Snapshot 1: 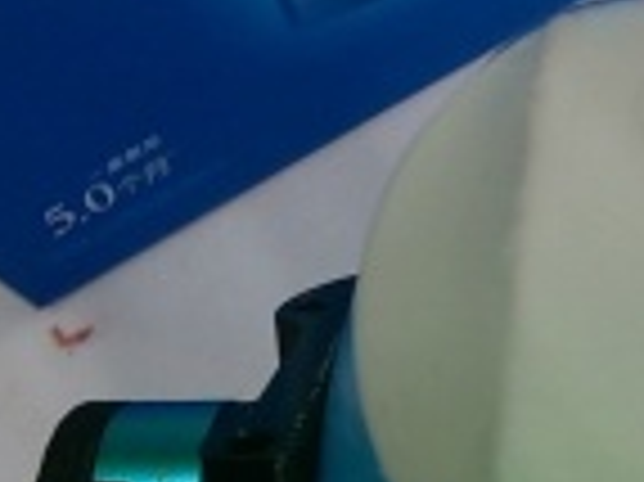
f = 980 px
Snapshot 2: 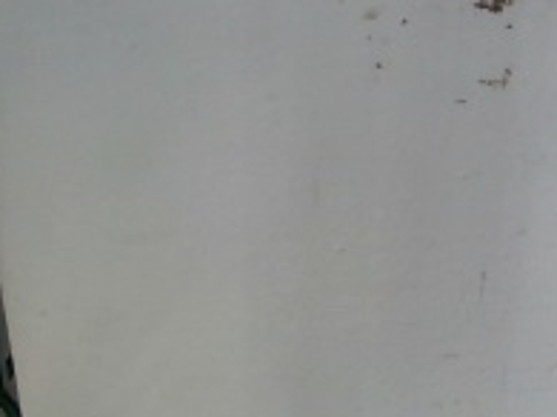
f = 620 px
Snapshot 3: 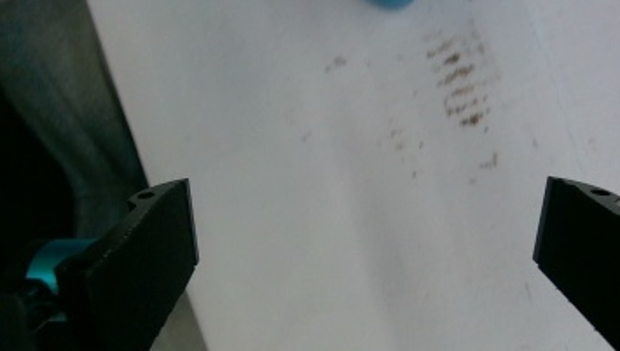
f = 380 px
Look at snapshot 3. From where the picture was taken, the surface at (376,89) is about 26.8 centimeters away.
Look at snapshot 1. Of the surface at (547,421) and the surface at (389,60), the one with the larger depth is the surface at (389,60).
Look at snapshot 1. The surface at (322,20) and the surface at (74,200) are 7.0 centimeters apart.
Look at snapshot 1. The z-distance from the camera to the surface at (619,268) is 6.3 centimeters.
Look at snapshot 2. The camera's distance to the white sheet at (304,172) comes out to 29.2 centimeters.
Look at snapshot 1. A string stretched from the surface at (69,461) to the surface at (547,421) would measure 4.4 centimeters.
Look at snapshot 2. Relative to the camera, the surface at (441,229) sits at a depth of 30.3 centimeters.
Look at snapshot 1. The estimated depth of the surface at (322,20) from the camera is 23.3 centimeters.
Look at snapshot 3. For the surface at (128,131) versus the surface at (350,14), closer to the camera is the surface at (350,14).
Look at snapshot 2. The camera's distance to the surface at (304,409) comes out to 31.8 centimeters.
